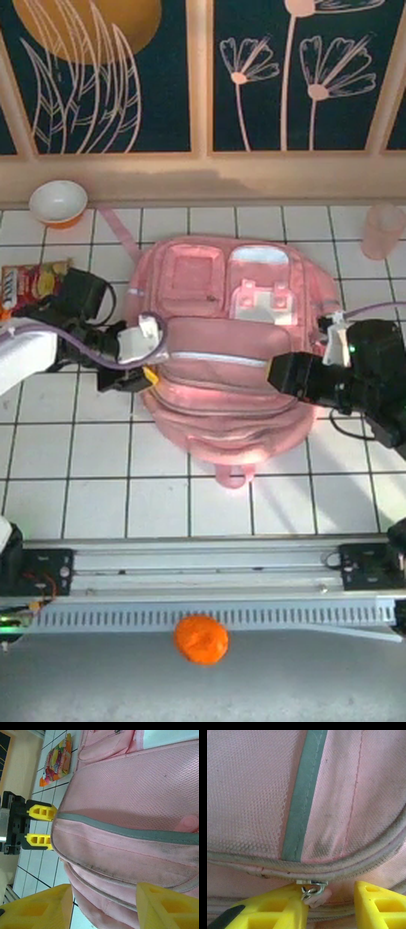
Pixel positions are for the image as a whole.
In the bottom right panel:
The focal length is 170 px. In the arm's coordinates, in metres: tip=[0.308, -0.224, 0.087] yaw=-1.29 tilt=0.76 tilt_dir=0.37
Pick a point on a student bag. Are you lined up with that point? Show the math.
Student bag: pixel (372, 791)
Going straight down, the gripper lands at: (332, 889)
Error right in the picture ≈ 0.023 m
Error up in the picture ≈ 0.050 m
Picture right, in the arm's axes = (cos(yaw), sin(yaw)) = (cos(-1.29), sin(-1.29)) = (0.277, -0.961)
Picture up, in the arm's axes = (-sin(yaw), cos(yaw)) = (0.961, 0.277)
Move = error right × picture right + error up × picture up = 0.023 × (0.277, -0.961) + 0.050 × (0.961, 0.277) = (0.054, -0.008) m
Target = tip + move = (0.308, -0.224) + (0.054, -0.008) = (0.362, -0.232) m
Distance to move = √(0.054² + (-0.008)²) = 0.055 m
Lined up (within 0.02 m)? 0.055 ≥ 0.02, so no
